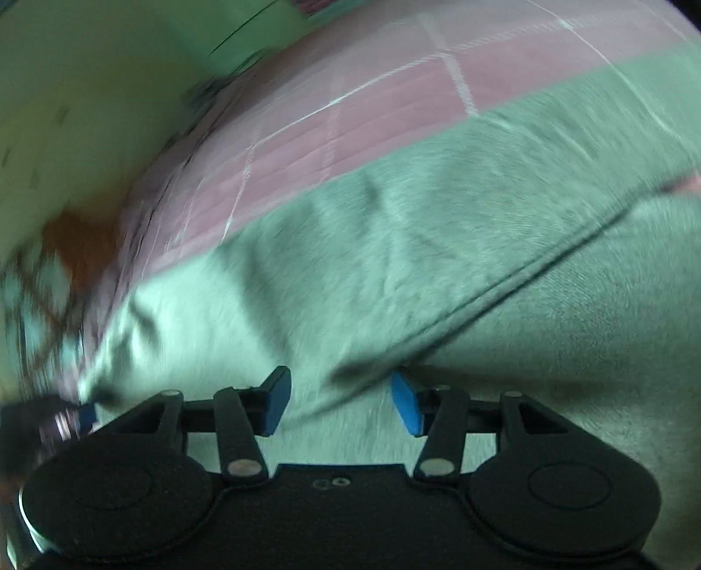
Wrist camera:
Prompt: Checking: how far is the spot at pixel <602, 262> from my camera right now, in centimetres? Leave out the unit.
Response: 11.3

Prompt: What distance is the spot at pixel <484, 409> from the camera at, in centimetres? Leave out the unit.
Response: 8.6

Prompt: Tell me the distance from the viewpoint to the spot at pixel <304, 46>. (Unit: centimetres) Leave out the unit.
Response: 79.6

